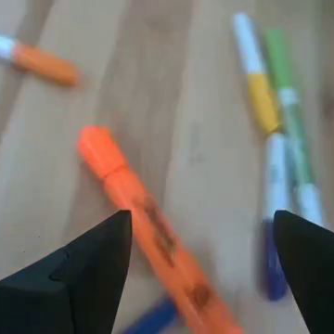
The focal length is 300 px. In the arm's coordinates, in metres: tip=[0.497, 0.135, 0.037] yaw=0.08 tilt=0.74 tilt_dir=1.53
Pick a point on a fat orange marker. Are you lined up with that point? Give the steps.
Fat orange marker: pixel (146, 223)
Spot straight below the gripper: (184, 239)
Offset right in the image ≈ -0.020 m
Offset up in the image ≈ 0.004 m
Image right, in the arm's axes = (cos(yaw), sin(yaw)) = (cos(0.08), sin(0.08)) = (0.997, 0.080)
Image up, in the arm's axes = (-sin(yaw), cos(yaw)) = (-0.080, 0.997)
Move = offset right × image right + offset up × image up = -0.020 × (0.997, 0.080) + 0.004 × (-0.080, 0.997) = (-0.020, 0.002) m
Target = tip + move = (0.497, 0.135) + (-0.020, 0.002) = (0.477, 0.137) m
Distance to move = √((-0.020)² + 0.002²) = 0.02010 m
Lined up (within 0.02 m)? 0.02010 ≥ 0.02, so no
